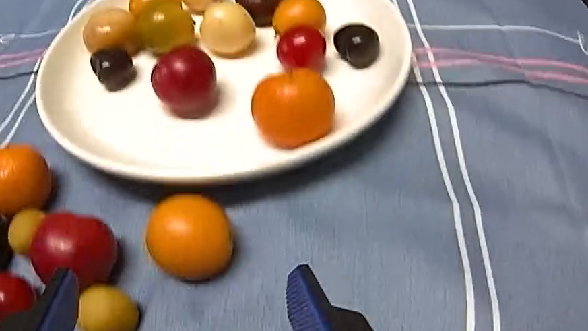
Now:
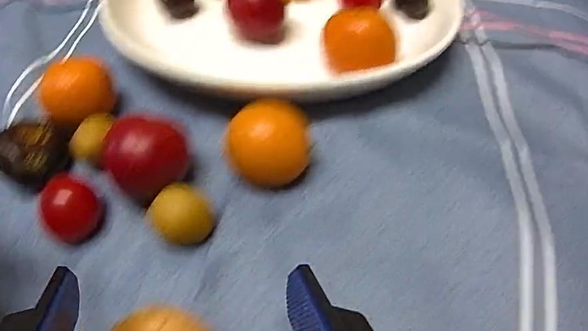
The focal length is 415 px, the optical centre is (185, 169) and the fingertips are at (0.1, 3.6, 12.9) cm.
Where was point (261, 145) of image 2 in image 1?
[179, 242]
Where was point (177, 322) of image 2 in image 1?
out of view
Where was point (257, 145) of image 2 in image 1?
[175, 242]
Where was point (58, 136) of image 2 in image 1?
out of view
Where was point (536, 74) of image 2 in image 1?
[499, 114]
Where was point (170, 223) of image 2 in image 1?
[93, 323]
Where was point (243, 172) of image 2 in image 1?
[166, 268]
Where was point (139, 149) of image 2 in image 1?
[61, 253]
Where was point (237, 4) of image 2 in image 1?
[162, 79]
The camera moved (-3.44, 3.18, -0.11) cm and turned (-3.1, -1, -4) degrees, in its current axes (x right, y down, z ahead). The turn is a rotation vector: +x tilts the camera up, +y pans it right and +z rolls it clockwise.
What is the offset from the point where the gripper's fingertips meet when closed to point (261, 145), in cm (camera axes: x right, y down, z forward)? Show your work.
Match in image 1: (179, 242)
Lens distortion: small
With the camera's turn undone = (179, 242) rotated by (3.1, 1, 4) degrees = (182, 219)
Shift in x = 182 − 261 = -79 px
Pixels from centre = 182 − 185 = -3 px
Depth = (focal length × move right − pixels from centre × move ahead) ÷ shift = (415 × (-3.44) − (-3) × (-0.11)) ÷ (-79) = (-1427.6 − 0.33) ÷ (-79) = -1427.93 ÷ (-79) = 18.1 cm
Right of the camera = (x − centre x) × depth ÷ focal length = (261 − 185) × 18.1 ÷ 415 = 3.3 cm
Down from the camera = (y − centre y) × depth ÷ focal length = (145 − 169) × 18.1 ÷ 415 = -1.0 cm
Offset = (right, down, depth) − fingertips = (3.3, -1.0, 18.1) − (0.1, 3.6, 12.9) = (3.2, -4.6, 5.2) cm
Would the fingertips close on that exact spot? no
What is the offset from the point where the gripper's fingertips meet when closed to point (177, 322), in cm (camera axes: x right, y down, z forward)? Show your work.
Match in image 1: out of view, so can't triangulate
Depth ≈ 13.5 cm
Right of the camera ≈ -0.3 cm
Down from the camera ≈ 5.2 cm
Offset = (right, down, depth) − fingertips = (-0.3, 5.2, 13.5) − (0.1, 3.6, 12.9) = (-0.4, 1.6, 0.6) cm
Would the fingertips close on that exact spot? maybe
